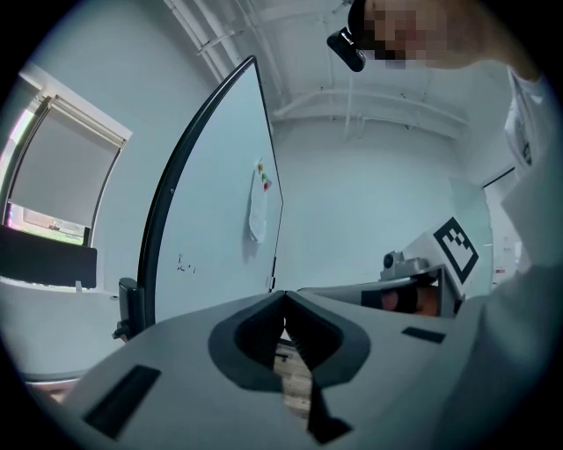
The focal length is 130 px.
The spot at pixel <174, 164> is at a depth of 13 centimetres.
Seen from the camera, the whiteboard seen at <211, 229> lies at a depth of 24 centimetres.
From the look of it, the spot at pixel <218, 112> is 18 centimetres from the camera.
Of the spot at pixel <370, 304> and the spot at pixel <318, 210>, the lower depth value goes to the spot at pixel <370, 304>.
The spot at pixel <202, 144> has a depth from the camera of 17 centimetres.
Between the spot at pixel <354, 128> and the spot at pixel <204, 126>, the one lying at greater depth is the spot at pixel <354, 128>.
The real-world distance between the whiteboard seen at <211, 229> and the spot at pixel <204, 126> is approximately 18 centimetres.
